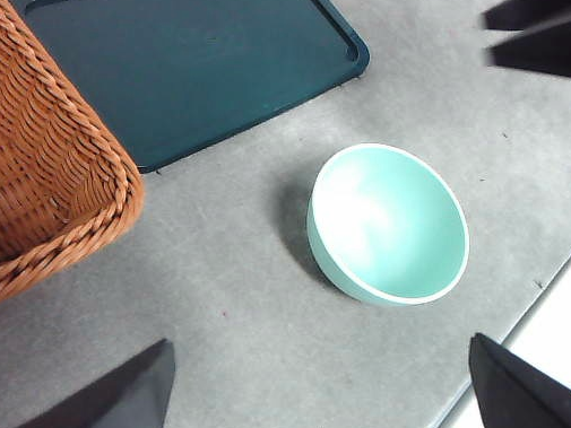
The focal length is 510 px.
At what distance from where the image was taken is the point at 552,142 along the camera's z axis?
0.531 meters

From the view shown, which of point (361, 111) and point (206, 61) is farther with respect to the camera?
point (361, 111)

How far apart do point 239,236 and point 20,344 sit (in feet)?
0.472

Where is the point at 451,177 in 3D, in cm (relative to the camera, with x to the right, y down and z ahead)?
(15.1, -3.3, 45.8)

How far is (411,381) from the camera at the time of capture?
35.6cm

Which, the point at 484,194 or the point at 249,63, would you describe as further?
the point at 484,194

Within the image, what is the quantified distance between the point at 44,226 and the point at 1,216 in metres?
0.023

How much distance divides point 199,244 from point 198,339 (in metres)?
0.064

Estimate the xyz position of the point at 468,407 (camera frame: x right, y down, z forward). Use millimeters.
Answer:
(132, 140, 360)

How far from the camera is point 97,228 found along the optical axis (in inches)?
10.58

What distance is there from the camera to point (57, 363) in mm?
293

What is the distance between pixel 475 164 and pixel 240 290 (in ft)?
0.875

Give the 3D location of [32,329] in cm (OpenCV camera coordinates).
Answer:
(-14.0, 6.4, 29.7)

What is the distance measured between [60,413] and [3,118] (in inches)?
11.42

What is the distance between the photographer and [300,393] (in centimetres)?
32.7

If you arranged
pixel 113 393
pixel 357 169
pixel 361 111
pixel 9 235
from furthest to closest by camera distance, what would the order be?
pixel 361 111
pixel 357 169
pixel 9 235
pixel 113 393

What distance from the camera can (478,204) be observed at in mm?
455

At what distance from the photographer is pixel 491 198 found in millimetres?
464

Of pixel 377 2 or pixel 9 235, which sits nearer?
pixel 9 235

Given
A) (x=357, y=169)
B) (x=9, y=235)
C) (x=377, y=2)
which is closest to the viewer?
(x=9, y=235)

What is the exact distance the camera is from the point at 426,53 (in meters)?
0.525

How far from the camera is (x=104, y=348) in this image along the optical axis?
0.997 ft

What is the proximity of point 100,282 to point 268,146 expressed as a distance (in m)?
0.162
